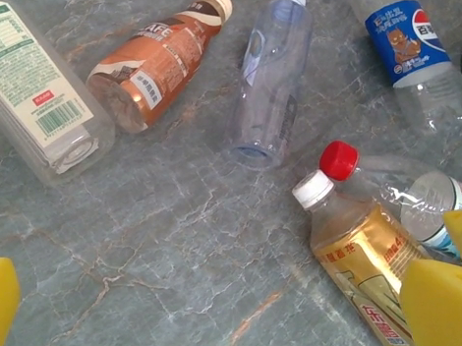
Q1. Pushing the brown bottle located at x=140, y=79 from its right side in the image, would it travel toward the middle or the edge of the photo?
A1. The edge.

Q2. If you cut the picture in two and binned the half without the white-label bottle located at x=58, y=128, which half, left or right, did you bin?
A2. Right.

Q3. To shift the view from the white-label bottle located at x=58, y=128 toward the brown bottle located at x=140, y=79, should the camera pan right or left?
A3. Right.

